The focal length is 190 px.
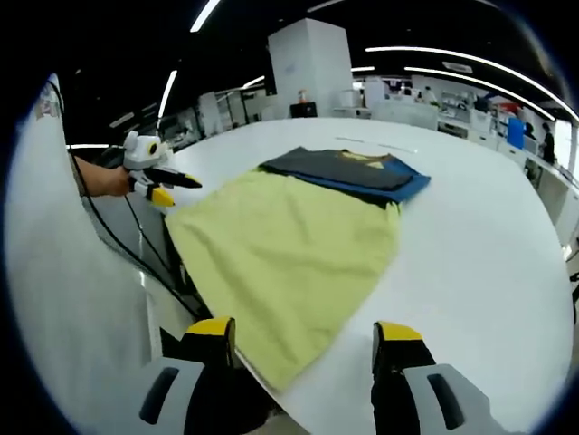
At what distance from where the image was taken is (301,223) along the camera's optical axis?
22.9cm

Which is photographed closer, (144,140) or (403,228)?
(403,228)

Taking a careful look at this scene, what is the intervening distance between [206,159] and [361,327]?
0.796 meters

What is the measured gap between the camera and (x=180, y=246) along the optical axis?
243 mm

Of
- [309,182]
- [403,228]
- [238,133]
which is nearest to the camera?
[403,228]

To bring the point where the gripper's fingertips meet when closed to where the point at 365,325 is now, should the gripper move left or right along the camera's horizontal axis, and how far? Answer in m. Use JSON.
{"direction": "right", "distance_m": 0.038}

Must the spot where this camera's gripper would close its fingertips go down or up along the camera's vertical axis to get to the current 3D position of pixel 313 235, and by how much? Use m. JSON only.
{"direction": "up", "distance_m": 0.051}

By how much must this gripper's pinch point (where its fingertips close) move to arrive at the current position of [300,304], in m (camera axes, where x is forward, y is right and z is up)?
(0.015, -0.009, -0.003)

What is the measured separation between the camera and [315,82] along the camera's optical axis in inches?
89.78

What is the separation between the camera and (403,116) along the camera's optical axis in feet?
2.846

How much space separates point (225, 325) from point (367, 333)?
0.309ft

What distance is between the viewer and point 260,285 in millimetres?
166

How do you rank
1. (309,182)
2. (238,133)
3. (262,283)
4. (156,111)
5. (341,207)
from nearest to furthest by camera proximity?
(262,283), (341,207), (309,182), (238,133), (156,111)

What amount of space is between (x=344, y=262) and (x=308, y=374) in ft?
0.338

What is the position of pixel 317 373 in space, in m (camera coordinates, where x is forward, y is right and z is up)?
(0.097, 0.013, -0.091)

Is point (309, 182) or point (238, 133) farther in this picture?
point (238, 133)

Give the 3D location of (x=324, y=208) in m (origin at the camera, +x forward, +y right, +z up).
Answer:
(0.246, 0.034, 0.029)

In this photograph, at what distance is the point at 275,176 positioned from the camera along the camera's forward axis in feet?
1.211

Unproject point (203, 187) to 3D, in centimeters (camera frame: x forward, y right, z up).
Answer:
(42.8, -23.6, 10.9)

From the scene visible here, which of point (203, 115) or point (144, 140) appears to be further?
point (203, 115)

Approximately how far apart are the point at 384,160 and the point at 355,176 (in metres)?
0.106

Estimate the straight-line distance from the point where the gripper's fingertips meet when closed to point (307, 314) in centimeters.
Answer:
1.1

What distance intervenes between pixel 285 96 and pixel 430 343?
12.072 ft

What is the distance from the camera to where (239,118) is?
466.6cm

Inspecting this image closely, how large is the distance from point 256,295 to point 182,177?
1.057 feet

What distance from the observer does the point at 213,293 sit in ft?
0.547

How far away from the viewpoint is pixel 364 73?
3951mm
